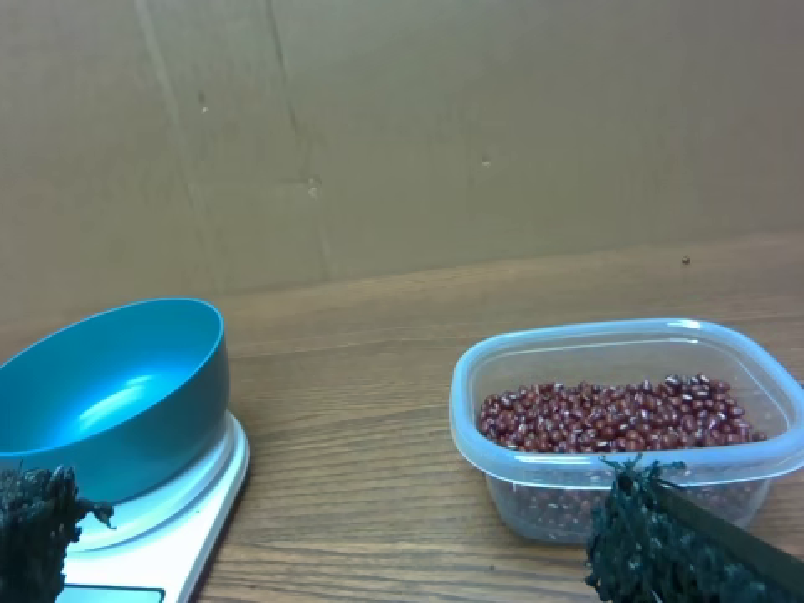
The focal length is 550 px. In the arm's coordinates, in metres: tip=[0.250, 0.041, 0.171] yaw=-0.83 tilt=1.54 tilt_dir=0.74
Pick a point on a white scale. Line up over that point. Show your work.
White scale: pixel (173, 520)
Where the gripper would land: below the picture
Offset right in the picture ≈ -0.135 m
Offset up in the picture ≈ 0.157 m
Picture right, in the arm's axes = (cos(yaw), sin(yaw)) = (cos(-0.83), sin(-0.83)) = (0.675, -0.738)
Picture up, in the arm's axes = (-sin(yaw), cos(yaw)) = (0.738, 0.675)
Move = offset right × picture right + offset up × picture up = -0.135 × (0.675, -0.738) + 0.157 × (0.738, 0.675) = (0.025, 0.206) m
New position = tip + move = (0.250, 0.041) + (0.025, 0.206) = (0.275, 0.247) m
Distance to move = √(0.025² + 0.206²) = 0.208 m
Lined up before moving (within 0.02 m)? 0.208 ≥ 0.02, so no
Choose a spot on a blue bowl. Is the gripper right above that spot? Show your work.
Blue bowl: pixel (97, 402)
Where the gripper would land: below the picture
Offset right in the picture ≈ -0.217 m
Offset up in the picture ≈ 0.259 m
Picture right, in the arm's axes = (cos(yaw), sin(yaw)) = (cos(-0.83), sin(-0.83)) = (0.675, -0.738)
Picture up, in the arm's axes = (-sin(yaw), cos(yaw)) = (0.738, 0.675)
Move = offset right × picture right + offset up × picture up = -0.217 × (0.675, -0.738) + 0.259 × (0.738, 0.675) = (0.045, 0.335) m
New position = tip + move = (0.250, 0.041) + (0.045, 0.335) = (0.295, 0.376) m
Distance to move = √(0.045² + 0.335²) = 0.338 m
Lined up (within 0.02 m)? 0.338 ≥ 0.02, so no
